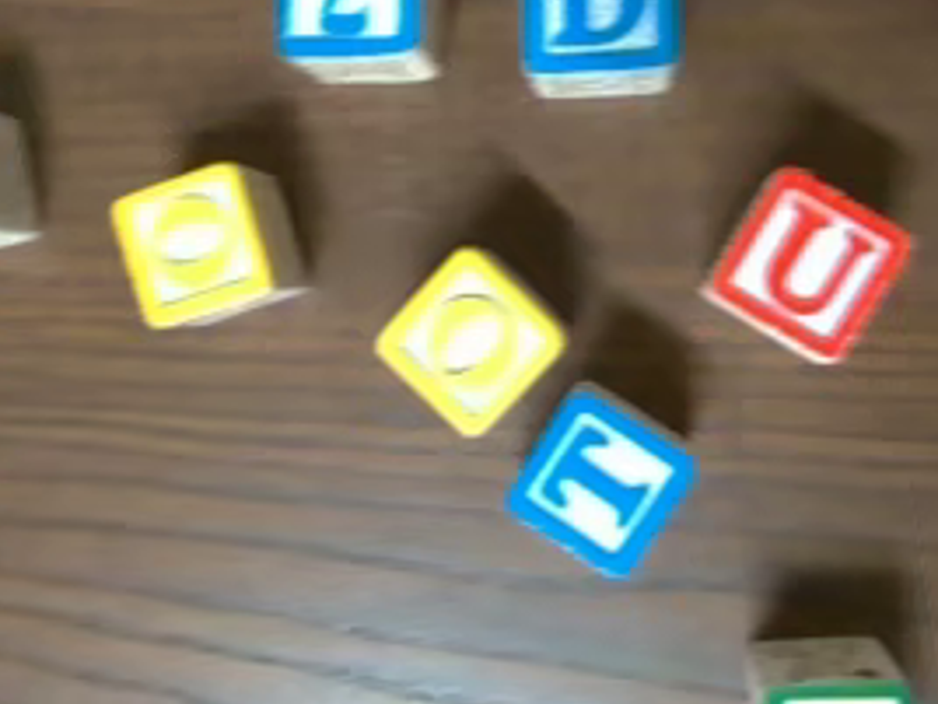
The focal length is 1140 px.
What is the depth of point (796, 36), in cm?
25.2
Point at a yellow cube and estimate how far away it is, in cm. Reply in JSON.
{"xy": [474, 337], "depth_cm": 24.0}
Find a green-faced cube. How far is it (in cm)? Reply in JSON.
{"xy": [831, 695], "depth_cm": 23.6}
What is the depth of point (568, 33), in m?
0.231
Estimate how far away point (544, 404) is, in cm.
26.9
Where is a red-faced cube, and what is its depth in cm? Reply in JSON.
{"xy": [806, 267], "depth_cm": 22.8}
